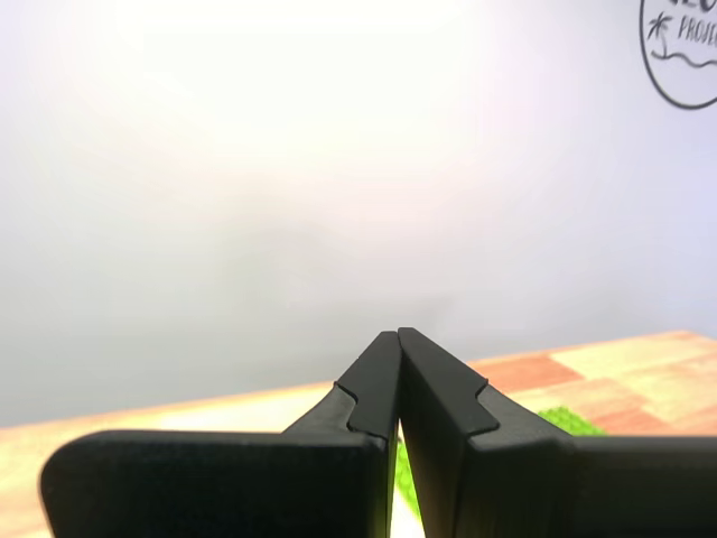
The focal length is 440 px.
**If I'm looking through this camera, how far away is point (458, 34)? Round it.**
Estimated at 1.05 metres.

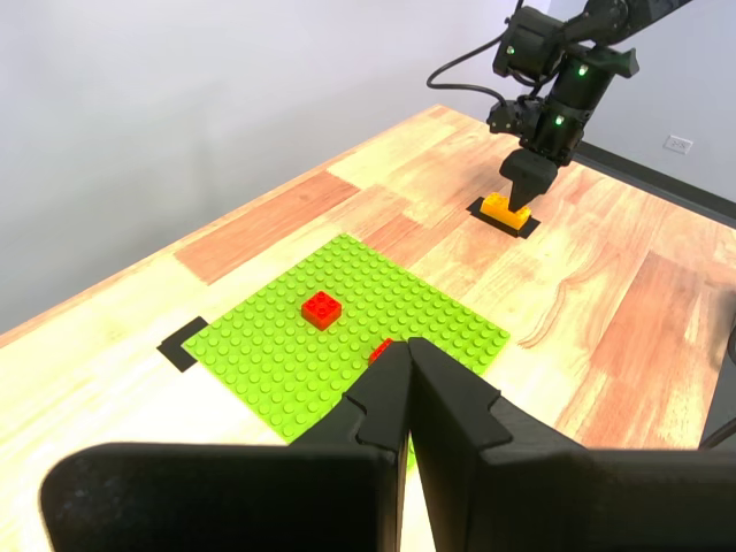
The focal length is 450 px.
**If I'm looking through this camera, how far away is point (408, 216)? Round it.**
Estimated at 0.65 metres.

